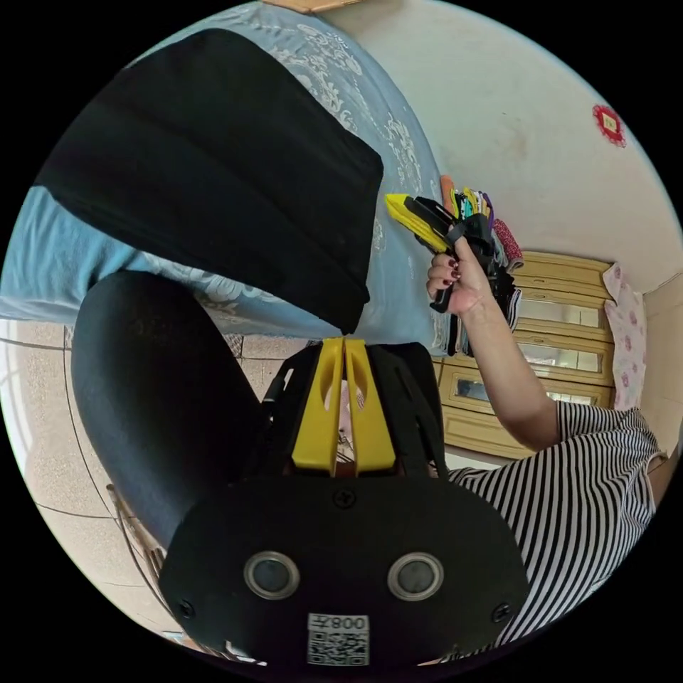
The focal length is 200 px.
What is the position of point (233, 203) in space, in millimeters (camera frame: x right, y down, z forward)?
(-74, -96, 99)

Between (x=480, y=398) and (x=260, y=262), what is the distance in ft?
6.34

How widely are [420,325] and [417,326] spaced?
0.02 meters

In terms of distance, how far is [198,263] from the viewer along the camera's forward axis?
3.63 inches

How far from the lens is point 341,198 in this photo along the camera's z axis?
0.611 feet

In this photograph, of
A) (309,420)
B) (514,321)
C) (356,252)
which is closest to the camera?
(309,420)

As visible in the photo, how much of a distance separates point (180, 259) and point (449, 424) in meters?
2.03

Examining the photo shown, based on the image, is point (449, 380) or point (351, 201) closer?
point (351, 201)

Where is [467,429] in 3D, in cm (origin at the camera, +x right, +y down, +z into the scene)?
(111.7, 73.8, 153.9)

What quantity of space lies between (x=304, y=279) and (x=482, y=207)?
103.8 centimetres

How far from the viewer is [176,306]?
97 mm

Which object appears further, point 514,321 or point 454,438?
point 454,438

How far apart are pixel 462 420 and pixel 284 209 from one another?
1.98m

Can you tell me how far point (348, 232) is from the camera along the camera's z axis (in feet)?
0.67

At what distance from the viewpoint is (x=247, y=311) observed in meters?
0.17

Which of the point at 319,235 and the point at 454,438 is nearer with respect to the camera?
the point at 319,235

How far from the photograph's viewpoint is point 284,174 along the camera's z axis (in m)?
0.12

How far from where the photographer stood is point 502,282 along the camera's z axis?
0.68m

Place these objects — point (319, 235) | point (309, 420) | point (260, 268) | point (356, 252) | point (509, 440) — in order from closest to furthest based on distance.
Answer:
point (309, 420) < point (260, 268) < point (319, 235) < point (356, 252) < point (509, 440)

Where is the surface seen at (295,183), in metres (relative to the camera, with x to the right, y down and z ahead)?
(-0.044, -0.145, 0.136)

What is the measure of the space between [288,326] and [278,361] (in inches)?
22.19

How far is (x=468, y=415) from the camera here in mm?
1538

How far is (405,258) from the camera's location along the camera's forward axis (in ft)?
1.32
